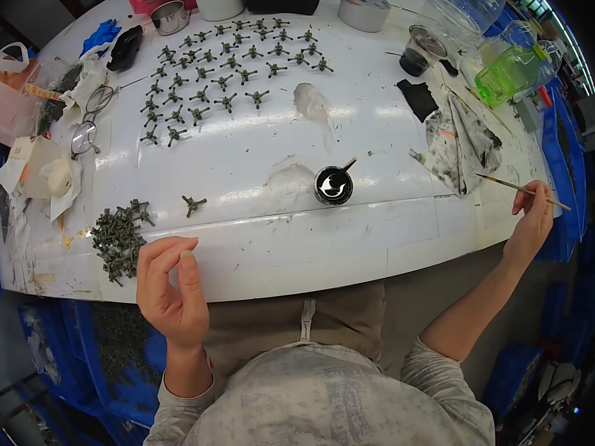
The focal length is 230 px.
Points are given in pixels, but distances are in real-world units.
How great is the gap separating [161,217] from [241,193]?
9.9 centimetres

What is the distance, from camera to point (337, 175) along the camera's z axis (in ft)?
0.710

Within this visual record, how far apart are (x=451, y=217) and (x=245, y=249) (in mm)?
273

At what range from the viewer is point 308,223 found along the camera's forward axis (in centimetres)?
24.5

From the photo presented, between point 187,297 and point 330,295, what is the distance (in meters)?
0.298

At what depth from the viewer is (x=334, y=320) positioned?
389 millimetres

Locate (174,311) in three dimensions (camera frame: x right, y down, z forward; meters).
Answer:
(-0.103, 0.075, 0.163)

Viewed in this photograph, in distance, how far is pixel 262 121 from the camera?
0.807 ft

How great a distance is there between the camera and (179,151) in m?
0.237

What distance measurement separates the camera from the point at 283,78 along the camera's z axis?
25.2 cm

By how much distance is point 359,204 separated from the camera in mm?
252

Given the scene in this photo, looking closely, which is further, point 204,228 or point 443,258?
point 443,258

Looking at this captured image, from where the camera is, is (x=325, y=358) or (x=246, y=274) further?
(x=325, y=358)

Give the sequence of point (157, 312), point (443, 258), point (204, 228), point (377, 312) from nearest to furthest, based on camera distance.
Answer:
point (157, 312) → point (204, 228) → point (443, 258) → point (377, 312)

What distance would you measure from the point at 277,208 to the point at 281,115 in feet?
0.369

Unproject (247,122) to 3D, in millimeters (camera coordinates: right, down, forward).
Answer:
(-57, -117, 244)

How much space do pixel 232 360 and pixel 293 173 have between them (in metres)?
0.339

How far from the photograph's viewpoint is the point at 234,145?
24.2cm

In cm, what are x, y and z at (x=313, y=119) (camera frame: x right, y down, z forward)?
(2.0, -12.3, 25.1)

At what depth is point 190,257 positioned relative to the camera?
0.540ft

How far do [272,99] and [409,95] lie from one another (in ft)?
0.652

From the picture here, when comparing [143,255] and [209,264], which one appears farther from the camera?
[209,264]

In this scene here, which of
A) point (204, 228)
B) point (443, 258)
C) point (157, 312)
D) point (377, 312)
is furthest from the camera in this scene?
point (377, 312)
